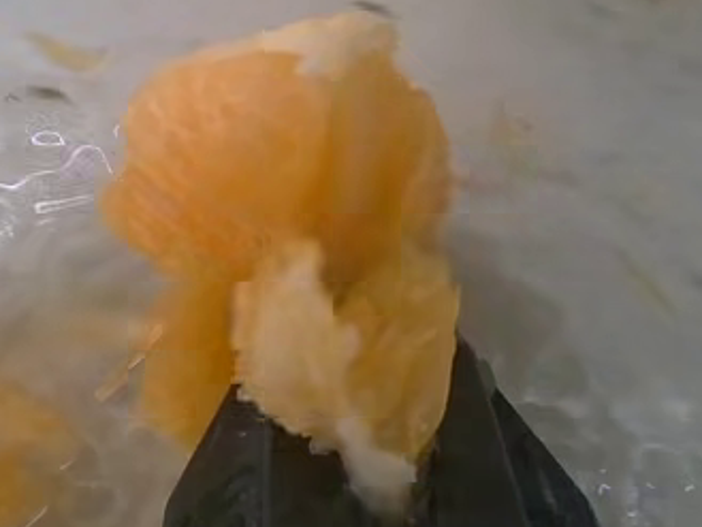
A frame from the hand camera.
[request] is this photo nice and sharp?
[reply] no, it's pretty soft and blurry, with smeared detail.
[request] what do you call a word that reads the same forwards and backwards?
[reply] it's called a palindrome, like 'level'.
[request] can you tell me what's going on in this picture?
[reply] a black gripper is at a torn, pulpy orange chunk that looks like citrus flesh, over a shiny greyish surface with small bits scattered around and another orange piece at the lower left.
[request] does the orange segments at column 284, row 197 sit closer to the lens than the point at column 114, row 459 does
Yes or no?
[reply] Yes
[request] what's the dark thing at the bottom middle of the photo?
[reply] it looks like the black jaws of a gripper.
